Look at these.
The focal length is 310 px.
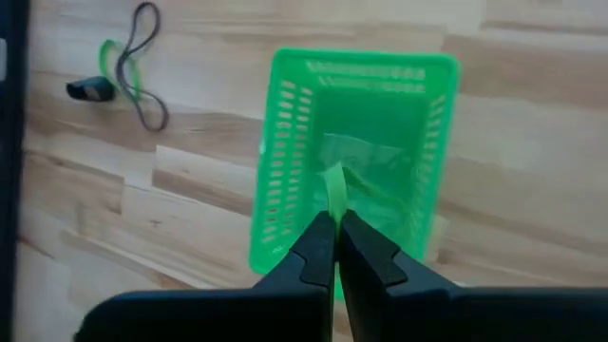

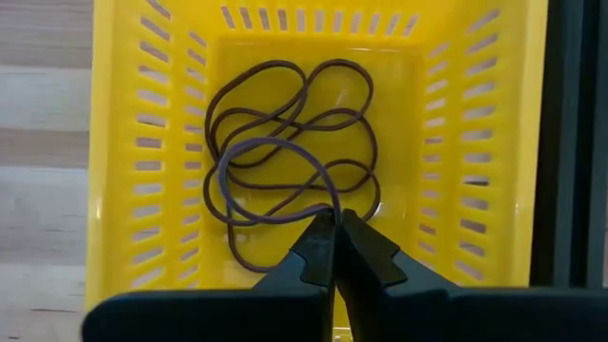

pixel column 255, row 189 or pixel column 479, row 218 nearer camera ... pixel column 479, row 218
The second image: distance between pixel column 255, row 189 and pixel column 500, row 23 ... 0.105 metres
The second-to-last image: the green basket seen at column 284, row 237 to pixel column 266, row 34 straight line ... 0.170 metres
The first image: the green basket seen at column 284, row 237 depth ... 0.246 metres
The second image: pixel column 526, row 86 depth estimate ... 0.080 metres
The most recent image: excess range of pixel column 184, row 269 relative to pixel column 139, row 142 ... 0.025 metres
